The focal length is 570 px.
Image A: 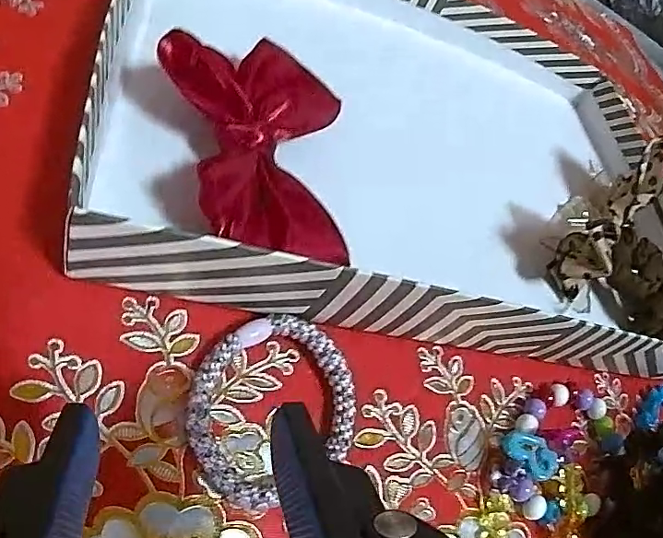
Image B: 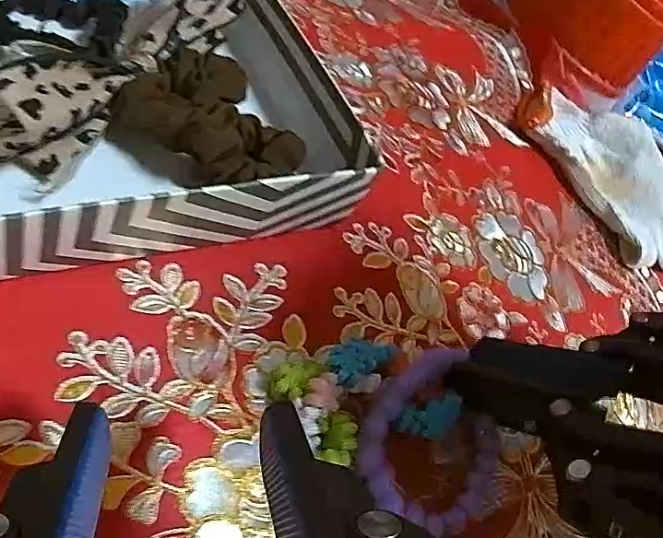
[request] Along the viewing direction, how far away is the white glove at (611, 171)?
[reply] 13.4 inches
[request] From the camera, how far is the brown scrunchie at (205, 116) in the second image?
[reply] 7.4 inches
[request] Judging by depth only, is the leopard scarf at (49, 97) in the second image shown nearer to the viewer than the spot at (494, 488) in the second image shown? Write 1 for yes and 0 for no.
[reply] 1
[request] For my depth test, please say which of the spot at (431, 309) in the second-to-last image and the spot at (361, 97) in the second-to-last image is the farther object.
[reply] The spot at (361, 97) in the second-to-last image
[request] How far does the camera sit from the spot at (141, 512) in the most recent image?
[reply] 5.5 inches
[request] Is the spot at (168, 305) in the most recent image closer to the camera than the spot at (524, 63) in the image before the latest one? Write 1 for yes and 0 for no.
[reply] 1
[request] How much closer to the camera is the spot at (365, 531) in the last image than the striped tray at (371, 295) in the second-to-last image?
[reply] 3.8 inches
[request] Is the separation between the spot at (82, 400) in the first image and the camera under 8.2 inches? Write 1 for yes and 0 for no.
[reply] 1
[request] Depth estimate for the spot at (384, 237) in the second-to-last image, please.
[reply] 9.0 inches
